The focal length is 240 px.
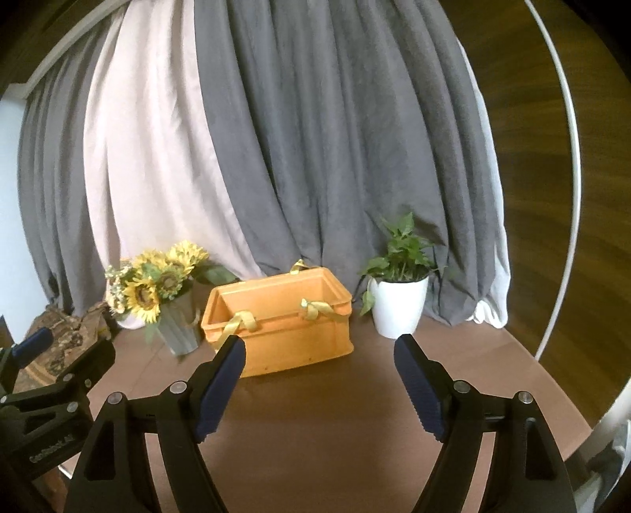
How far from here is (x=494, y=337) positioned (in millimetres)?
466

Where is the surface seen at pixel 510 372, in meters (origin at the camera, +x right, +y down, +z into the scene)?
(0.399, 0.210, 0.355)

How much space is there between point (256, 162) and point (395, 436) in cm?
59.9

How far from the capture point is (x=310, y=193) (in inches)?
22.65

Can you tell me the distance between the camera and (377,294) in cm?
50.3

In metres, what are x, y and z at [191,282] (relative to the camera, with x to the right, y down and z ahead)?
(-0.306, 0.027, 0.530)

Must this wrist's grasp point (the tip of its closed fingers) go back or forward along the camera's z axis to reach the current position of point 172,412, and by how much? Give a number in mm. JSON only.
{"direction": "back", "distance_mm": 73}

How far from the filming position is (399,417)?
0.34m

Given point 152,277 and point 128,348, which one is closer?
point 152,277

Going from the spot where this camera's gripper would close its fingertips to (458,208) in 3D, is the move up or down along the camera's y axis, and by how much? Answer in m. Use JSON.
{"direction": "up", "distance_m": 0.170}

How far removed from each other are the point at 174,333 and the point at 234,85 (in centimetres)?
59.1

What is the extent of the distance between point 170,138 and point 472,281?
79.9 cm

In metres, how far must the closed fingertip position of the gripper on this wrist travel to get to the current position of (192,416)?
0.08

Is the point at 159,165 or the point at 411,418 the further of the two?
the point at 159,165

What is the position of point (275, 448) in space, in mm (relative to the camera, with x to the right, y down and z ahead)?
(-67, 277, 302)

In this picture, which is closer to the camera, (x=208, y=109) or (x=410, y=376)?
(x=410, y=376)

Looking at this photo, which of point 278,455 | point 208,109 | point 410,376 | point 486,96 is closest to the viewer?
point 410,376

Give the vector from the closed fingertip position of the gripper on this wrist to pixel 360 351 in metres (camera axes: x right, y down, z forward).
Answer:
(0.090, 0.140, 0.381)

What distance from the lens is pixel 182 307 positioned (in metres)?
0.49

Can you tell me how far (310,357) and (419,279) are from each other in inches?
10.99

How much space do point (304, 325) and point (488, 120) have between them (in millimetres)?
647

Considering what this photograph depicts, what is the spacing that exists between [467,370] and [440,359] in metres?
0.07

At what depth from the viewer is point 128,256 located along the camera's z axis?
21.57 inches

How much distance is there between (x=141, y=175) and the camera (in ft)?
1.56

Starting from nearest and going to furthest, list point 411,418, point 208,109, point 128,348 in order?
point 411,418 < point 208,109 < point 128,348

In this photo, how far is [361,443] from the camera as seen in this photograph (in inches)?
11.84

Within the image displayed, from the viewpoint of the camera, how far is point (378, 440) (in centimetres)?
30.1
